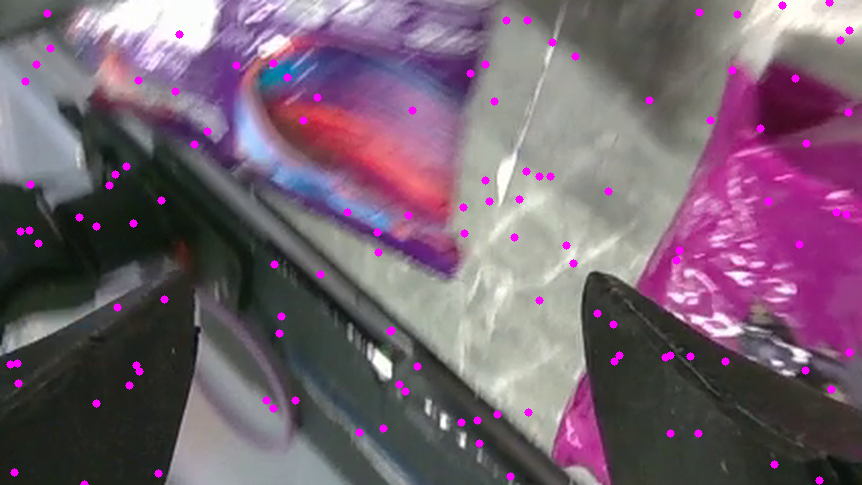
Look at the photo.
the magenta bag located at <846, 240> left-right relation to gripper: right
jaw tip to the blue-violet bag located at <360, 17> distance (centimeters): 7.7
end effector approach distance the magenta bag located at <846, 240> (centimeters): 2.3
